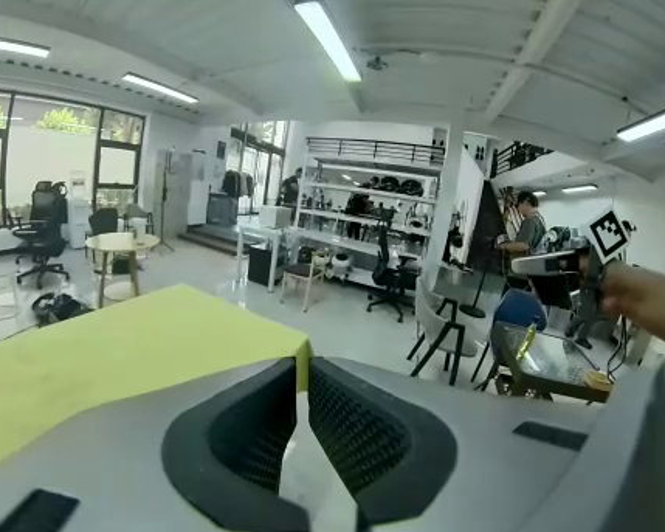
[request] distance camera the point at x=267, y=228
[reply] Around 3.79 m.
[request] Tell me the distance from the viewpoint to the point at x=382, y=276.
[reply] Around 4.05 m.
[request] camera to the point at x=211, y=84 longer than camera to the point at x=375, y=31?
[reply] Yes.
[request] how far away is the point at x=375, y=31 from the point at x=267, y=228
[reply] Around 3.31 m.
